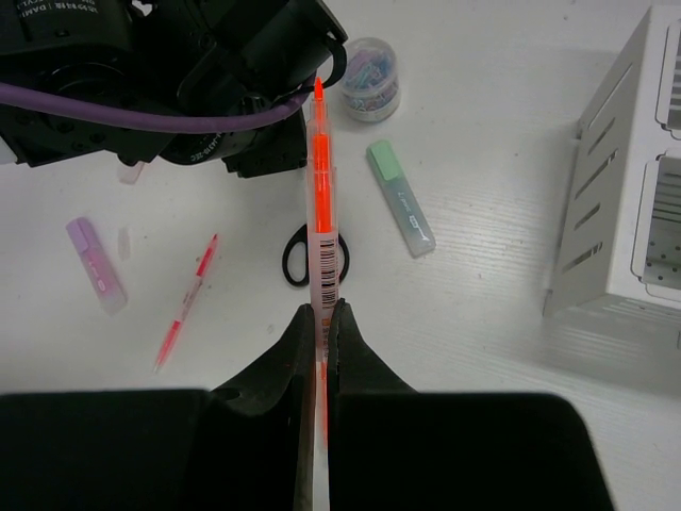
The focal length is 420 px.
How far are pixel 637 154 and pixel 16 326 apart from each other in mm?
582

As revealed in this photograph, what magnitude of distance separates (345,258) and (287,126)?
0.431 ft

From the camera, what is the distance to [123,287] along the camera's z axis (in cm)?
43.6

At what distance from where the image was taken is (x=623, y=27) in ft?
1.294

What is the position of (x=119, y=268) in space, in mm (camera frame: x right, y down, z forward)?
(-236, 11, 443)

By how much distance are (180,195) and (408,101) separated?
10.13 inches

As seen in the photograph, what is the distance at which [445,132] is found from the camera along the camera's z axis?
40.5cm

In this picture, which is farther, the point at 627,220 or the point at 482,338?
the point at 482,338

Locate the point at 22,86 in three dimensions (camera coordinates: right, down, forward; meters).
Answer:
(-0.119, -0.064, 0.155)

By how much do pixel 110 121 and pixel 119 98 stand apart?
1.2 centimetres

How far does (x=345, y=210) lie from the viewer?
0.407 m

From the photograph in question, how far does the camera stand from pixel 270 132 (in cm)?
29.5

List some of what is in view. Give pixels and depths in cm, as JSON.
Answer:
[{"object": "white box", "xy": [628, 181], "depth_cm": 23.6}, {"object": "orange-red pen", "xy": [319, 181], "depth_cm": 13.0}]

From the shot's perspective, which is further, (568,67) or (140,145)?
(568,67)

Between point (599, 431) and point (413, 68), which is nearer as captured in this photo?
point (599, 431)

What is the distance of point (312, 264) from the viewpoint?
13.9 centimetres

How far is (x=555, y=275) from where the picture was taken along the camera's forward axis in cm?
34.2

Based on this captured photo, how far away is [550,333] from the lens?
1.129 ft
